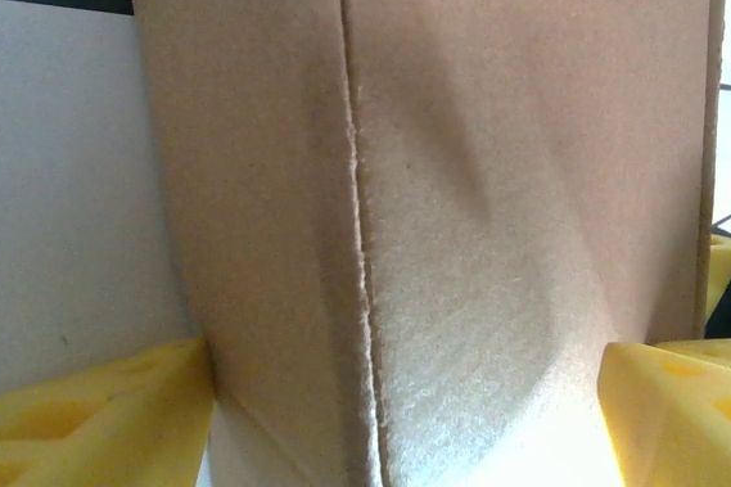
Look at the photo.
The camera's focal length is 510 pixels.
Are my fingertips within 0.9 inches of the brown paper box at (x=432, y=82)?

No

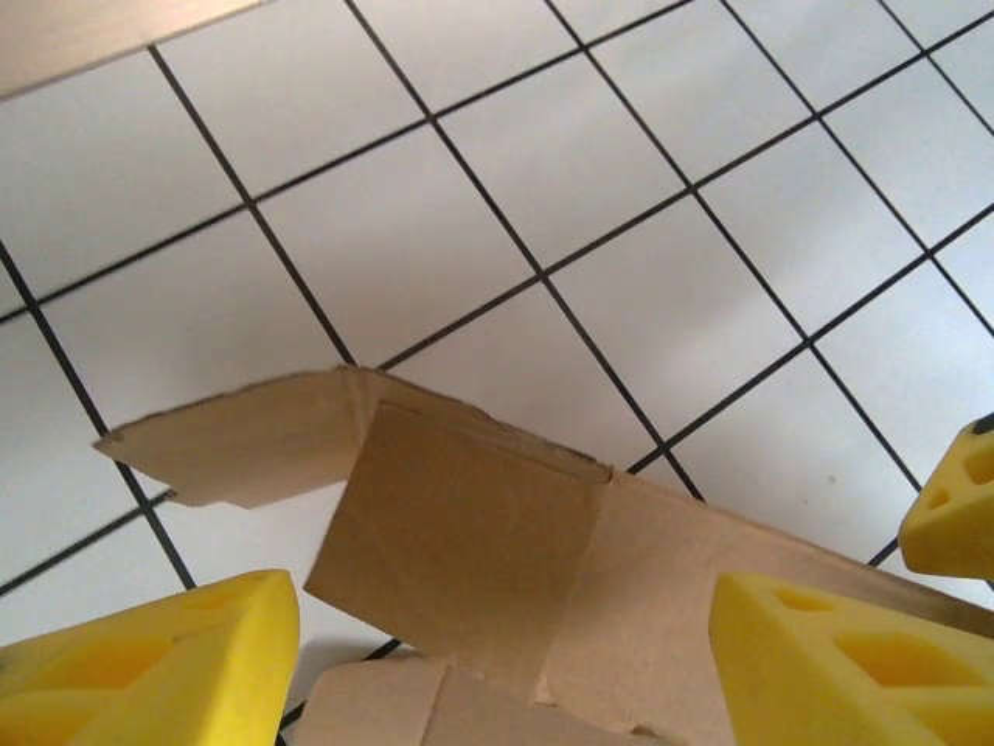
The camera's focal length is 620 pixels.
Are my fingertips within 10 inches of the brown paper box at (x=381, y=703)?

Yes

